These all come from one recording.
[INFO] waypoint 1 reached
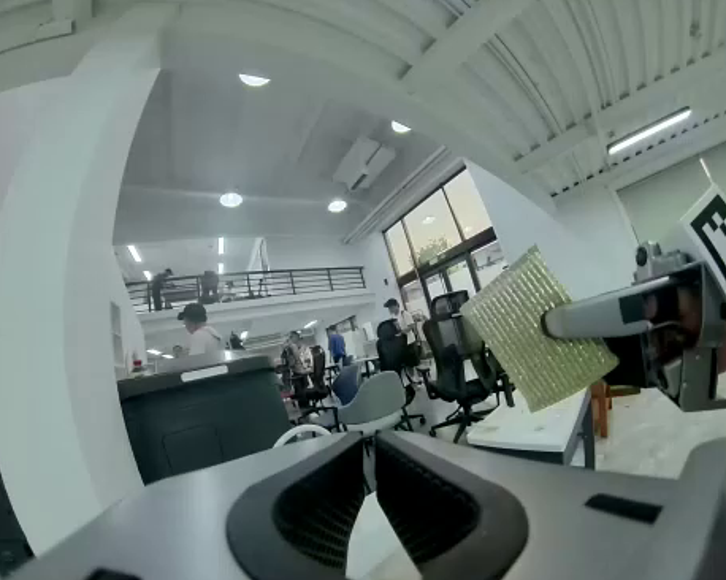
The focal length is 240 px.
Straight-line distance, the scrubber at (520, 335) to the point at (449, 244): 643 cm.
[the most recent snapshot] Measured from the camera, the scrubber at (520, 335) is 18 cm away.
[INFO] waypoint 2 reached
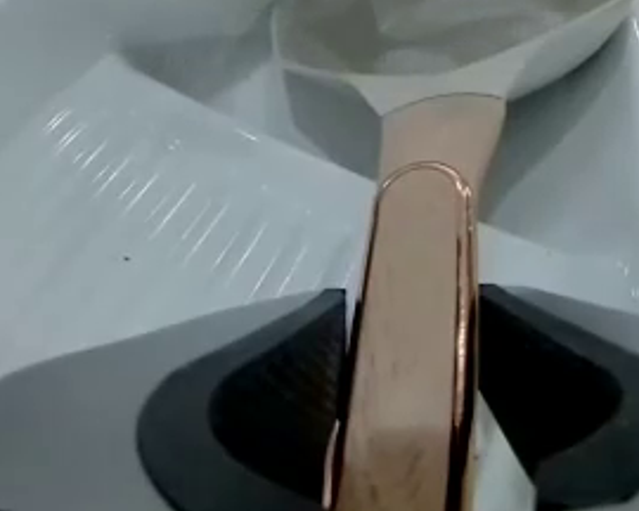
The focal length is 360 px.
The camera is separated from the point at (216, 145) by 15 cm.
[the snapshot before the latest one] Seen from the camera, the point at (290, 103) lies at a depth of 377 cm.
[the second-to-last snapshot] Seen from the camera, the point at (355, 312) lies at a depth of 734 cm.
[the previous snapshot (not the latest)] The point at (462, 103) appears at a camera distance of 164 cm.
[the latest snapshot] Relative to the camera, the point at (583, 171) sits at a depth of 14 cm.
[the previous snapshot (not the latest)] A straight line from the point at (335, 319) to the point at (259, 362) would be 641 cm long.
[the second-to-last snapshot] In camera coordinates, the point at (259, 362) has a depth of 71 cm.
